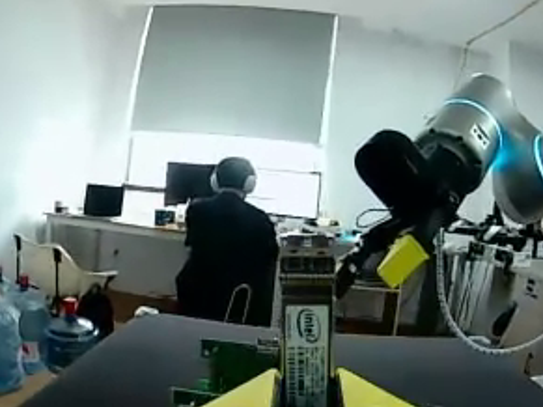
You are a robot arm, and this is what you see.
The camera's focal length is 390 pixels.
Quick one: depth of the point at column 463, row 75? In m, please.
Maybe 2.973 meters.
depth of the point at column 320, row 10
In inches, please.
It's 117.8 inches away.
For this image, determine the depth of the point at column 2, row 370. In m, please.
The depth is 1.362 meters.
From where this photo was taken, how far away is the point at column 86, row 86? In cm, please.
290.9 centimeters from the camera.
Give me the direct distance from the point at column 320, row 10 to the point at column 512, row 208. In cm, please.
Estimated: 303.4 centimeters.
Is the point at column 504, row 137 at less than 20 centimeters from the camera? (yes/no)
no
